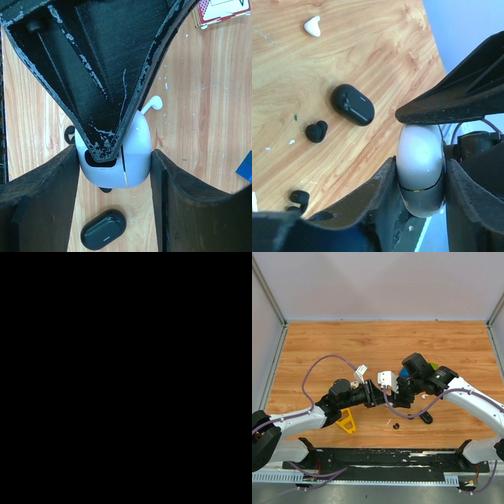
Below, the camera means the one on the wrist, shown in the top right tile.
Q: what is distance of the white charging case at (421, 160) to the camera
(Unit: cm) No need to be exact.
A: 12cm
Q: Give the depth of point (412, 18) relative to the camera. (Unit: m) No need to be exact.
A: 0.56m
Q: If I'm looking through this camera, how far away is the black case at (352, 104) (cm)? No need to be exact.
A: 33cm
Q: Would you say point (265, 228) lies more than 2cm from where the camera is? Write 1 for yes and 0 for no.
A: 1
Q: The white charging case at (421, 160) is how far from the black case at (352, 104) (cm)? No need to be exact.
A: 22cm
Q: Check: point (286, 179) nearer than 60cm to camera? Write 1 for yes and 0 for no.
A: 1
